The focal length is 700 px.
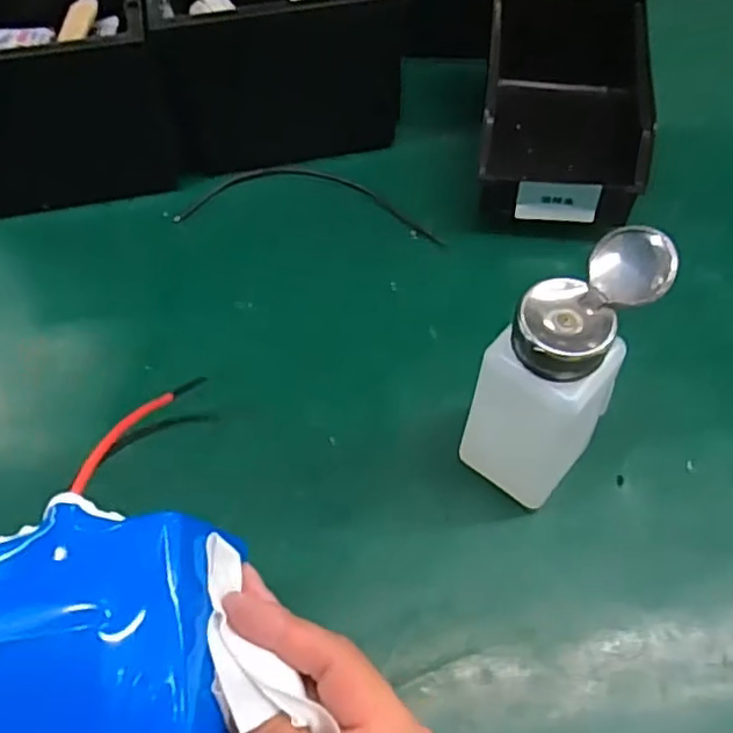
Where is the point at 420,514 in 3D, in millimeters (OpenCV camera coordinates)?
(29, 79, 373)

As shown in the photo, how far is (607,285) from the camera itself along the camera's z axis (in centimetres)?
28.4

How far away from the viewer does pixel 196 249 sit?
46.7cm

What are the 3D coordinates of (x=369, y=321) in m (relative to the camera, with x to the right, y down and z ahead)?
(0.002, -0.028, 0.438)

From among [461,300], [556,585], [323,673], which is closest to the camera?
[323,673]

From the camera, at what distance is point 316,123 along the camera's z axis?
0.497 m

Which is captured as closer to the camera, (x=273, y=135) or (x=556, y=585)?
(x=556, y=585)

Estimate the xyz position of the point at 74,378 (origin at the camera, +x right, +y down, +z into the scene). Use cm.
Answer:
(-17.0, 0.7, 41.7)

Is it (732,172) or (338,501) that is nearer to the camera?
(338,501)

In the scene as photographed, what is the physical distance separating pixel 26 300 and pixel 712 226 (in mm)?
456

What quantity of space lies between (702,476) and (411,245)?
8.85 inches

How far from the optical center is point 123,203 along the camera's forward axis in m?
0.489

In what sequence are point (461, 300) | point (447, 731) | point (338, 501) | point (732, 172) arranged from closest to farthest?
point (447, 731), point (338, 501), point (461, 300), point (732, 172)

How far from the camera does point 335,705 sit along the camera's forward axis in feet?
0.787

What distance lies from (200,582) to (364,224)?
0.287 meters

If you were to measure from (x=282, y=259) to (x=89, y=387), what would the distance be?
143 mm

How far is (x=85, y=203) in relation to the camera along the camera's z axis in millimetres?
488

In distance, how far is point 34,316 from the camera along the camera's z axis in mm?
445

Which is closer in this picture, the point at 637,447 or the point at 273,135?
the point at 637,447

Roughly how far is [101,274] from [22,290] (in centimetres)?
4.9

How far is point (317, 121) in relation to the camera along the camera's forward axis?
19.56 inches

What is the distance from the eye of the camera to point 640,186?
1.375ft

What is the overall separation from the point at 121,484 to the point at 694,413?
0.320 m
